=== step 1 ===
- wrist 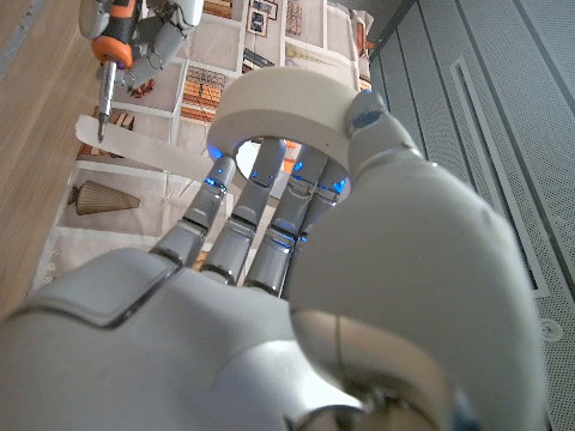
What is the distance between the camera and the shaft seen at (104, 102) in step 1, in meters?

0.24

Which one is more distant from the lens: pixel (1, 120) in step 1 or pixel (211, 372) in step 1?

pixel (1, 120) in step 1

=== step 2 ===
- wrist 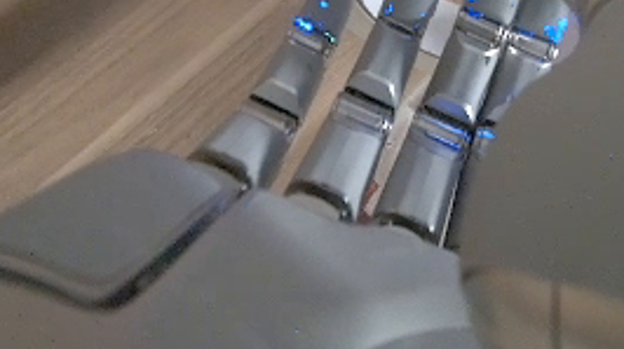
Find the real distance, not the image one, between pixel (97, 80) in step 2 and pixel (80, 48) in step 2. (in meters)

0.02

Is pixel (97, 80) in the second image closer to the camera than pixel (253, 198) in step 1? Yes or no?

no

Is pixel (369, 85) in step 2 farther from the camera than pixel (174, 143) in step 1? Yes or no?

no

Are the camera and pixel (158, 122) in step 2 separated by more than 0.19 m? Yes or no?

yes

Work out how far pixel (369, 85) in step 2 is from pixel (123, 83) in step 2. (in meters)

0.16

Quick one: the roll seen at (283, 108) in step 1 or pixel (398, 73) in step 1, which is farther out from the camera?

pixel (398, 73) in step 1

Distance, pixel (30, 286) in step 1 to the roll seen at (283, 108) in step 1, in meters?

0.60

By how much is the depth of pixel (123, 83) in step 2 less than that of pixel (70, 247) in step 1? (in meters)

0.25

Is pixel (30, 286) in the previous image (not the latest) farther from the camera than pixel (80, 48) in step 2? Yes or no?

yes

